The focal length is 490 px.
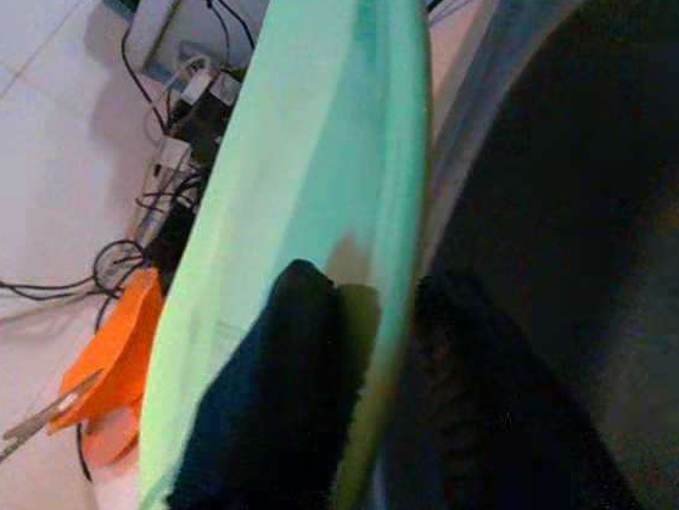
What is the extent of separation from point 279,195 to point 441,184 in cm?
13.1

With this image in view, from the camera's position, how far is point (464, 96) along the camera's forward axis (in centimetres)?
31.7

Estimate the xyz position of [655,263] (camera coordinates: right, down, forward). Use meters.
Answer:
(0.213, 0.006, 0.329)

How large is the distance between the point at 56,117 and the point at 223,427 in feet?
2.861

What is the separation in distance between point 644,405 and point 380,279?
0.295 meters

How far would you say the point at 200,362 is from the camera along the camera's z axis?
210mm

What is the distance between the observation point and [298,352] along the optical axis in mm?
69

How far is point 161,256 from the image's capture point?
570 mm

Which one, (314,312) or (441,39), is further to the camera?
(441,39)

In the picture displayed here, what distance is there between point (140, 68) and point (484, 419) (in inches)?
35.51

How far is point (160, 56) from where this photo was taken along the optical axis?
0.779m

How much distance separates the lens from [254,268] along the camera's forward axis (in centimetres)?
19.1

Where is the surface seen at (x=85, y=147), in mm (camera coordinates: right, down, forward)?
(-416, -176, 791)

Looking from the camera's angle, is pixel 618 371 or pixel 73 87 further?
pixel 73 87

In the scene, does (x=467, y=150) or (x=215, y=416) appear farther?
(x=467, y=150)

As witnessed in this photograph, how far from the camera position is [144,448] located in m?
0.218

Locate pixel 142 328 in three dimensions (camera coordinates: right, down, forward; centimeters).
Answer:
(-18.9, 7.0, 46.7)

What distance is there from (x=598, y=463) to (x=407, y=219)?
0.138 ft

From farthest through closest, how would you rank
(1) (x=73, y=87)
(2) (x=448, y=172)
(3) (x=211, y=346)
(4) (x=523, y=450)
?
(1) (x=73, y=87)
(2) (x=448, y=172)
(3) (x=211, y=346)
(4) (x=523, y=450)

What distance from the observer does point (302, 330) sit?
73 millimetres

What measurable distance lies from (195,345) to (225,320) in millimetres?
29

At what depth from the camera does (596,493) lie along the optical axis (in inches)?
2.32

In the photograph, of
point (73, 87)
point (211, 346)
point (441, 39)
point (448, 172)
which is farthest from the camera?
point (73, 87)
